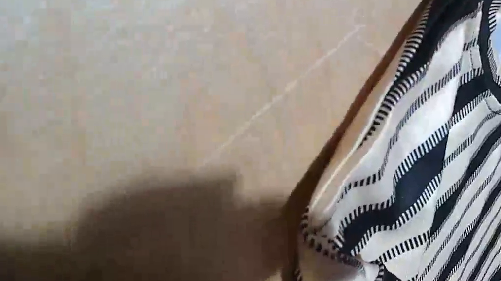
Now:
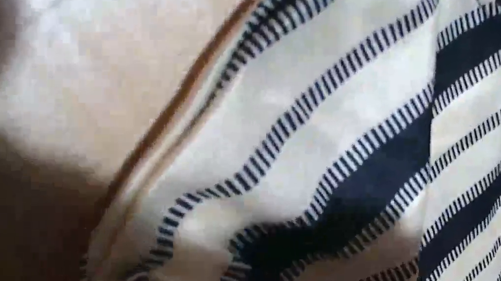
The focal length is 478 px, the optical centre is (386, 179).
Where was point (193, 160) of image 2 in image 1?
[365, 161]
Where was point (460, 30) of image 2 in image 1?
[461, 83]
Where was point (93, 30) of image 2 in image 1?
[322, 82]
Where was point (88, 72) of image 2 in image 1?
[316, 106]
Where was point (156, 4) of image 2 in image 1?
[347, 67]
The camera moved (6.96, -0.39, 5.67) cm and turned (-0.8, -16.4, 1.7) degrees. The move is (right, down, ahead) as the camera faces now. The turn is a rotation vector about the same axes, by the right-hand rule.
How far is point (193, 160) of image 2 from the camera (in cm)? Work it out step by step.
Match in image 1: (365, 161)
Lens distortion: small
Without the rotation = (365, 161) rotated by (0.8, 16.4, -1.7) degrees = (504, 152)
Parallax in x = 504 - 193 = 311 px
Pixels from centre = 504 - 386 = 118 px
Depth = (focal length * move right - pixels from centre * move ahead) / parallax = (478 * 6.96 - 118 * 5.67) / 311 = (3326.88 - 669.06) / 311 = 2657.82 / 311 = 8.5 cm
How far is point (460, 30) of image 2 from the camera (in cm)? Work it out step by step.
Match in image 1: (461, 83)
Lens distortion: small
Without the rotation = (461, 83) rotated by (0.8, 16.4, -1.7) degrees = (609, 62)
Parallax in x = 609 - 460 = 149 px
Pixels from centre = 609 - 386 = 223 px
Depth = (focal length * move right - pixels from centre * move ahead) / parallax = (478 * 6.96 - 223 * 5.67) / 149 = (3326.88 - 1264.41) / 149 = 2062.47 / 149 = 13.8 cm
